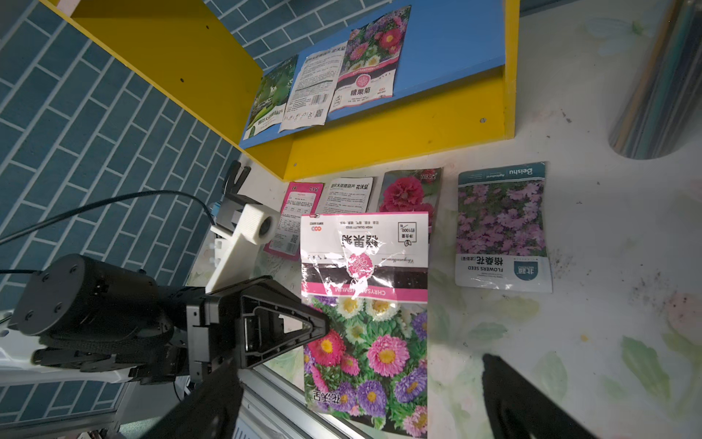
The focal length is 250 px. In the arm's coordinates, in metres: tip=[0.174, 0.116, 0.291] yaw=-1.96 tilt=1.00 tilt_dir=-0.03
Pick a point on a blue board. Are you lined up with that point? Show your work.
Blue board: pixel (454, 38)
Spot straight below the gripper: (428, 362)
Error right in the image ≈ 0.072 m
Error up in the image ≈ 0.353 m
Image right, in the arm's axes = (cos(yaw), sin(yaw)) = (cos(-1.96), sin(-1.96)) = (-0.379, -0.925)
Image up, in the arm's axes = (-sin(yaw), cos(yaw)) = (0.925, -0.379)
Move = error right * image right + error up * image up = 0.072 * (-0.379, -0.925) + 0.353 * (0.925, -0.379) = (0.299, -0.200) m
Goal = tip + move = (0.174, 0.116) + (0.299, -0.200) = (0.473, -0.084) m
Distance to move = sqrt(0.299^2 + (-0.200)^2) = 0.360 m
Lined up (within 0.02 m)? 0.360 >= 0.02, so no
